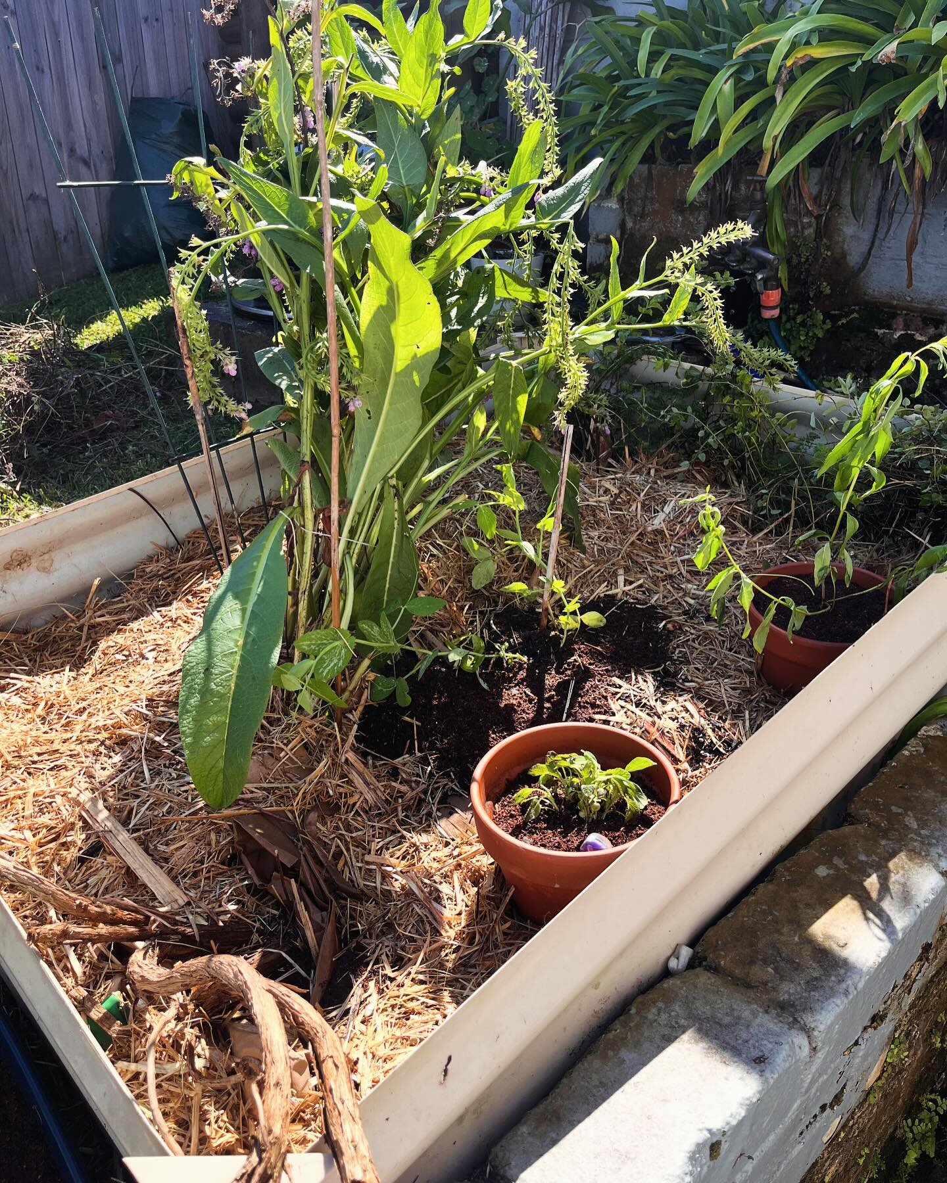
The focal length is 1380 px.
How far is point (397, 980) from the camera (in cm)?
114.7
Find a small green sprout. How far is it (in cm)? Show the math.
Position in the image: (584, 787)
Endpoints: (514, 794), (640, 787)
Size in the image = √((640 − 514)² + (794 − 787)²) = 126 px
Physical size ≈ 11.1 cm
Distance = focal length × physical size ÷ size in the image = 1380 × 11.1 ÷ 126 = 121.6 cm
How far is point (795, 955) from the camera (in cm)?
117.6
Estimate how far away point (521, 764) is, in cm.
126.7
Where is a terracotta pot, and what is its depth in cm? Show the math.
Position in the image: (538, 863)
Endpoints: (513, 893), (603, 725)
Size in the image = √((603 − 513)² + (893 − 725)²) = 191 px
Physical size ≈ 16.6 cm
Distance = focal length × physical size ÷ size in the image = 1380 × 16.6 ÷ 191 = 119.9 cm
